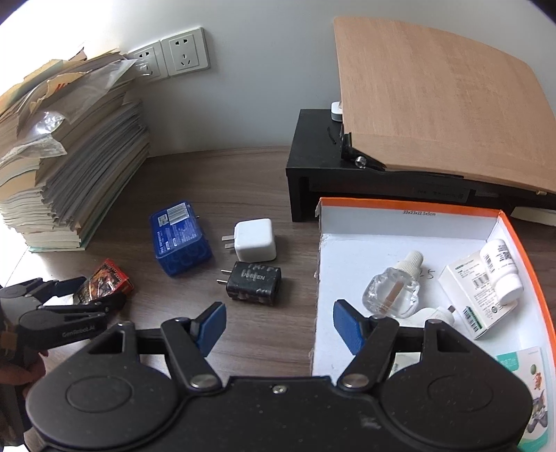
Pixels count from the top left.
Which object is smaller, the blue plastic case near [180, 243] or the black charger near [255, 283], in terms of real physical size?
the black charger

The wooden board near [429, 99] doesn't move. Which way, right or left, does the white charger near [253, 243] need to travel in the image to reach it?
right

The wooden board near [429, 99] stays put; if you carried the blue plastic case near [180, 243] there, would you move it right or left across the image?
right

